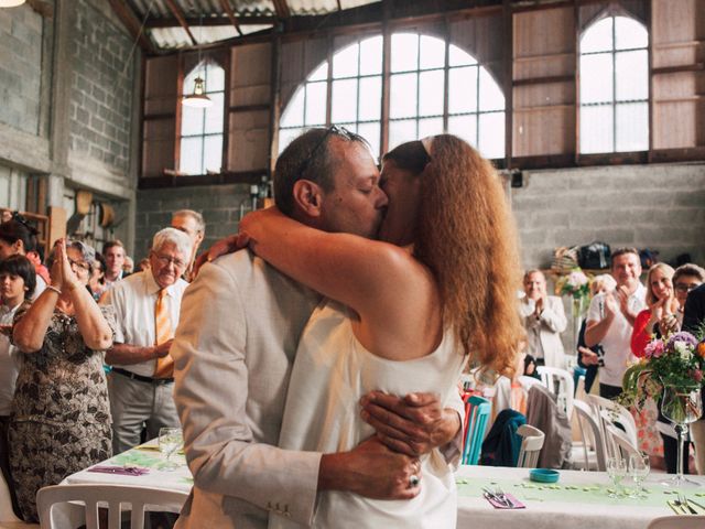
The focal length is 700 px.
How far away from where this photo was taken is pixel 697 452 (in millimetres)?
3086

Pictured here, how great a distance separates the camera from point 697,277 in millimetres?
4477

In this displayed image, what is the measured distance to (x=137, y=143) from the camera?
12469 millimetres

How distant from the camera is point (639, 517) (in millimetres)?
2332

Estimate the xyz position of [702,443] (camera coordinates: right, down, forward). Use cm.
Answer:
(153, 78, 306)

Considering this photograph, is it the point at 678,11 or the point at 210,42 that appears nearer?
the point at 678,11

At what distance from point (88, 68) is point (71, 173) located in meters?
1.85

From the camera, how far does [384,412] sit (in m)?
1.20

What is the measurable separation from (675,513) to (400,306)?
1.78 metres

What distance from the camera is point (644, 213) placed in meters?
9.70

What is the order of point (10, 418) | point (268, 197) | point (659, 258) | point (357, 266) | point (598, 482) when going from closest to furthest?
1. point (357, 266)
2. point (598, 482)
3. point (10, 418)
4. point (659, 258)
5. point (268, 197)

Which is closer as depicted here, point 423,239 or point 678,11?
point 423,239

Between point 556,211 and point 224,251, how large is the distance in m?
9.31

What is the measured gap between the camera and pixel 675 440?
3545mm

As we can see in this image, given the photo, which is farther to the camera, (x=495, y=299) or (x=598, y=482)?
(x=598, y=482)

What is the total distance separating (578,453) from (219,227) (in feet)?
26.3

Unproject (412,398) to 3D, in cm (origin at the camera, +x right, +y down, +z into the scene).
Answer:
(10, 23, 121)

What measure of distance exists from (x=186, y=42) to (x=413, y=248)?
40.0 feet

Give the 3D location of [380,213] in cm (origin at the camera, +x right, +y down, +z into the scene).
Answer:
(5, -10, 133)

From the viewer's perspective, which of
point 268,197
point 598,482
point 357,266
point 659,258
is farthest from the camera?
point 268,197

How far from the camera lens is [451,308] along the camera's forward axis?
120cm

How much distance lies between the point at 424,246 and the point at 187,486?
1.74 metres

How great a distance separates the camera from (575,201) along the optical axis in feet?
32.8
